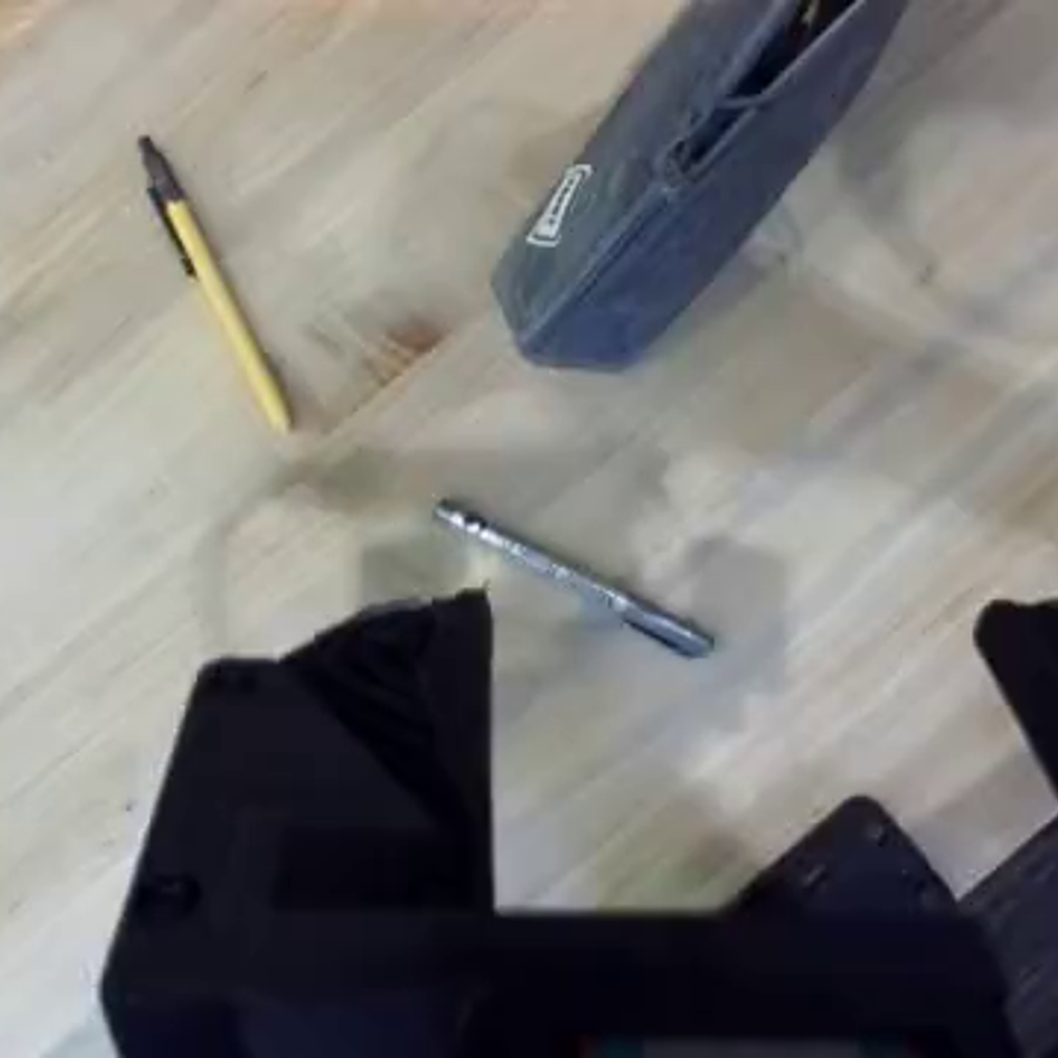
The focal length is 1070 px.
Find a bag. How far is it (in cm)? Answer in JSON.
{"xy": [747, 83], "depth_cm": 40.4}
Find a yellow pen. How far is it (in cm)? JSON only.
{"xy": [166, 189], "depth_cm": 48.2}
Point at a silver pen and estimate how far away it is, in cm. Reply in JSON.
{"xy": [650, 618], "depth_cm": 49.1}
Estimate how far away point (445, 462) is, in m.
0.50
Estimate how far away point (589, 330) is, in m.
0.45
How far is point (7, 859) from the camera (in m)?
0.49
